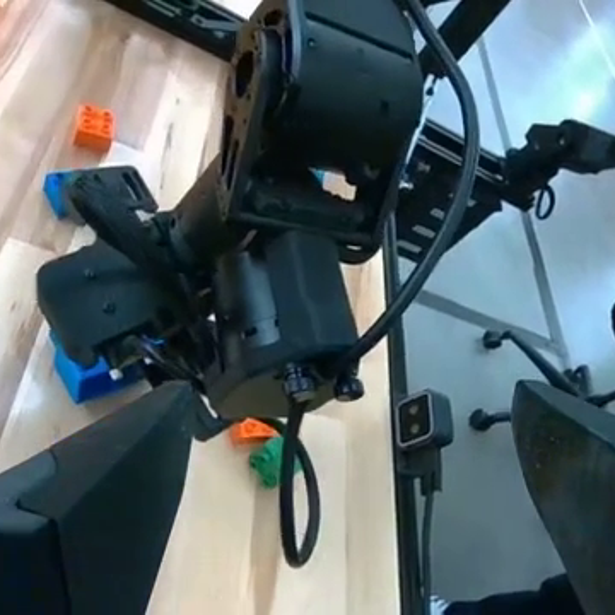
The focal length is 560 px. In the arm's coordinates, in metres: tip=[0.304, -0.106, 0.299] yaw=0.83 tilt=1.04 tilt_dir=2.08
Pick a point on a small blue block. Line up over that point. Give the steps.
Small blue block: pixel (89, 383)
Spot straight below the gripper: (79, 603)
Offset right in the image ≈ -0.027 m
Offset up in the image ≈ 0.131 m
Image right, in the arm's axes = (cos(yaw), sin(yaw)) = (cos(0.83), sin(0.83)) = (0.675, 0.738)
Image up, in the arm's axes = (-sin(yaw), cos(yaw)) = (-0.738, 0.675)
Move = offset right × image right + offset up × image up = -0.027 × (0.675, 0.738) + 0.131 × (-0.738, 0.675) = (-0.115, 0.068) m
New position = tip + move = (0.304, -0.106) + (-0.115, 0.068) = (0.189, -0.038) m
Distance to move = √((-0.115)² + 0.068²) = 0.134 m
Lined up to begin with (within 0.02 m)? 0.134 ≥ 0.02, so no
